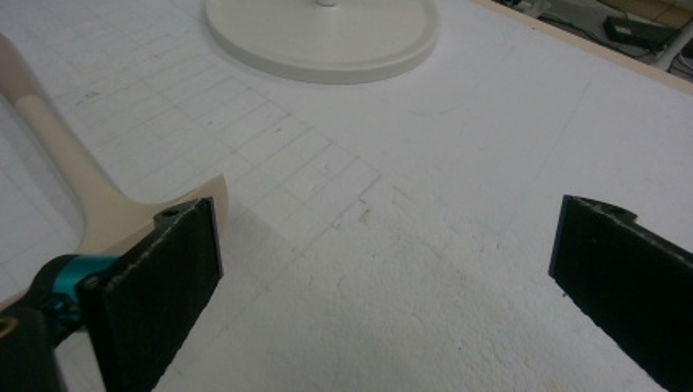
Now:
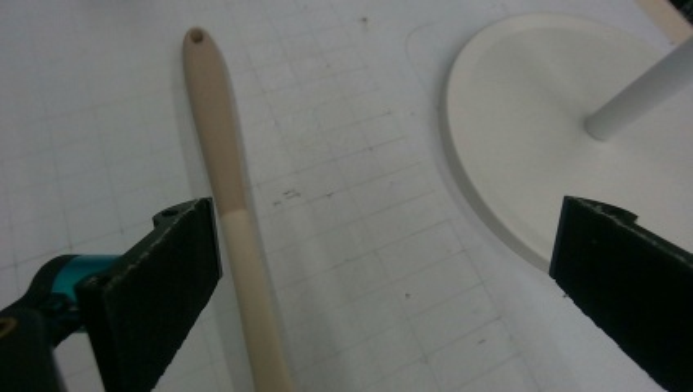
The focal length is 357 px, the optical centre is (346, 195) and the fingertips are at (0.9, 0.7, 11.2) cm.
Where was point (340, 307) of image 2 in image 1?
[153, 143]
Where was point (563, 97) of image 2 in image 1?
out of view
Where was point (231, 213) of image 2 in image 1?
[23, 98]
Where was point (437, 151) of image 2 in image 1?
[212, 45]
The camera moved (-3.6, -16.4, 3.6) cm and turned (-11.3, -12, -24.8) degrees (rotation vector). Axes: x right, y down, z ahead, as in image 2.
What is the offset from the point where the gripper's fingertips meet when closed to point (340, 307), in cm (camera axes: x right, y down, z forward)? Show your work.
Same point in image 1: (153, 143)
Lens distortion: small
With the camera's turn undone = (153, 143) rotated by (11.3, 12, 24.8) degrees = (282, 16)
Shift in y = 16 - 307 = -291 px
Pixels from centre = 16 - 195 = -179 px
Depth = (focal length · move down - pixels from centre · move ahead) / shift = (357 · (-16.4) - (-179) · 3.6) / (-291) = (-5854.8 - (-644.4)) / (-291) = -5210.4 / (-291) = 17.9 cm
Right of the camera = (x - centre x) · depth / focal length = (340 - 346) · 17.9 / 357 = -0.3 cm
Down from the camera = (y - centre y) · depth / focal length = (307 - 195) · 17.9 / 357 = 5.6 cm
Offset = (right, down, depth) - fingertips = (-0.3, 5.6, 17.9) - (0.9, 0.7, 11.2) = (-1.2, 4.9, 6.7) cm
If I closed now, would that point be between the fingertips? no
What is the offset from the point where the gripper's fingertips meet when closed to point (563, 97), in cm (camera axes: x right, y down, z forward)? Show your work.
Same point in image 1: out of view, so can't triangulate
Depth ≈ 23.8 cm
Right of the camera = (x - centre x) · depth / focal length = (563 - 346) · 23.8 / 357 = 14.5 cm
Down from the camera = (y - centre y) · depth / focal length = (97 - 195) · 23.8 / 357 = -6.5 cm
Offset = (right, down, depth) - fingertips = (14.5, -6.5, 23.8) - (0.9, 0.7, 11.2) = (13.6, -7.2, 12.6) cm
If I closed now, would that point be between the fingertips? no
